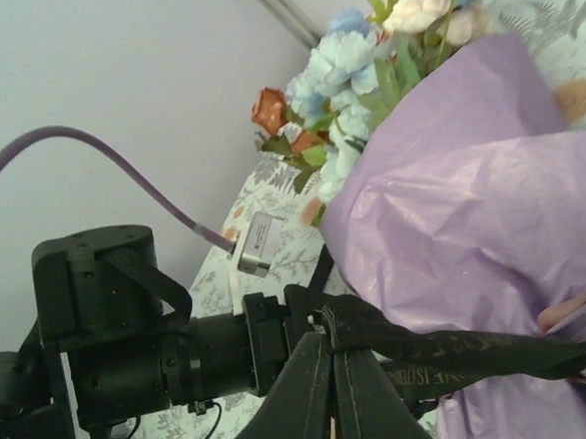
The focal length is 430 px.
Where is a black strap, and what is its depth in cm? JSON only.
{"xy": [125, 259], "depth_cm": 25.6}
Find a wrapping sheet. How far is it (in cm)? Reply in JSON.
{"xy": [470, 239], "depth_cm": 27.3}
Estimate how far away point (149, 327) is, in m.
0.273
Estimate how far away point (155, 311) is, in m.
0.275
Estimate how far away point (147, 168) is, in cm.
62.6
